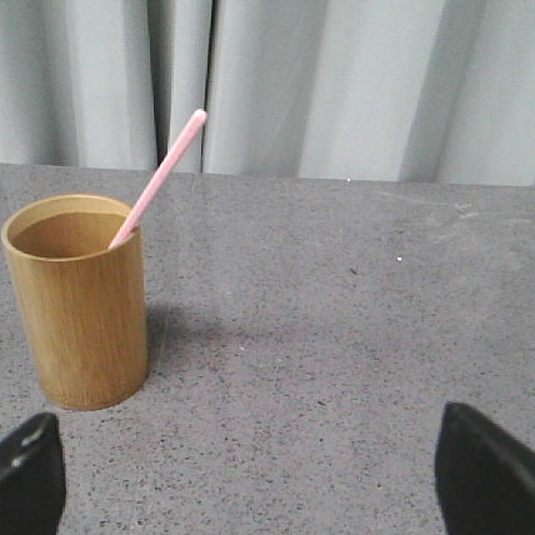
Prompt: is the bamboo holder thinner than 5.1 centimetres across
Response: no

